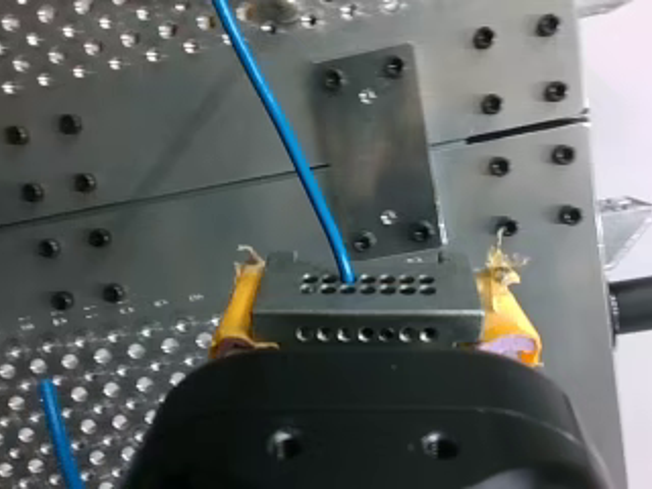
How far from the camera would you say the spot at pixel (463, 56) is? Tell me briefly. -> 11.5in, roughly.
i need the depth for the connector at (363, 300)
Answer in a sentence. -> The camera is 4.5in from the connector at (363, 300).
Depth estimate for the spot at pixel (534, 225), please. Tell me briefly. -> 11.8in.
What's the camera's distance to the spot at pixel (646, 204)? Answer in a sentence. -> The spot at pixel (646, 204) sits about 12.0in away.
Determine whether the spot at pixel (481, 84) or the spot at pixel (129, 322) is closer to the camera. Answer in a sentence. -> It looks like the spot at pixel (481, 84) is nearer.
Less than 7in from the camera: is that where the spot at pixel (141, 102) is? -> no
